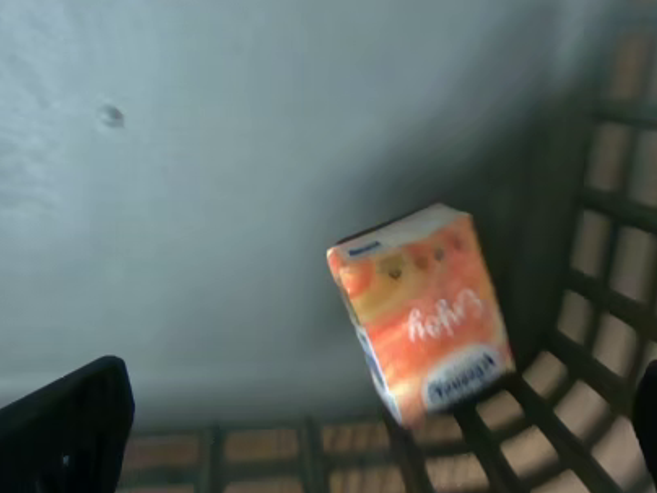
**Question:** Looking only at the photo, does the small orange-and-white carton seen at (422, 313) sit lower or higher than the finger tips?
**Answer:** Higher.

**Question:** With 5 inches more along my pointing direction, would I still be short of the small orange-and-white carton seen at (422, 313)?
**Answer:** No.

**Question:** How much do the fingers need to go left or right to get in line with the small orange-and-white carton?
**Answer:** Right by 0.6 inches.

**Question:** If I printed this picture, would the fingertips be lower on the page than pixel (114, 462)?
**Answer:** No.

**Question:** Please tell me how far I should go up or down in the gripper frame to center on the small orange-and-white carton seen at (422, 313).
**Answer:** Down by 1.7 inches.

